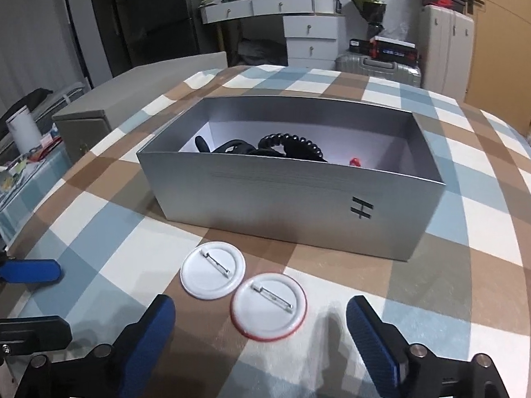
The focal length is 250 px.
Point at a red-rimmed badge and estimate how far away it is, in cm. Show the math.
Location: (268, 306)
Edges: (230, 307), (306, 307)
Span in the image = 306 − 230 = 76 px
Physical span ≈ 4.2 cm
Depth = focal length × physical span ÷ span in the image = 250 × 4.2 ÷ 76 = 13.8 cm
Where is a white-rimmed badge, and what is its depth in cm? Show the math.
Location: (212, 269)
Edges: (193, 296), (233, 245)
Span in the image = √((233 − 193)² + (296 − 245)²) = 65 px
Physical span ≈ 4.1 cm
Depth = focal length × physical span ÷ span in the image = 250 × 4.1 ÷ 65 = 15.8 cm
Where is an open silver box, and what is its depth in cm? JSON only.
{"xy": [297, 203], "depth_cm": 13.7}
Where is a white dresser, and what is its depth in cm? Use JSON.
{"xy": [297, 23], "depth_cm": 114.8}
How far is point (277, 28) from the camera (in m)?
1.520
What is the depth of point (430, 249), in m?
0.148
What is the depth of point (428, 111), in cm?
30.2
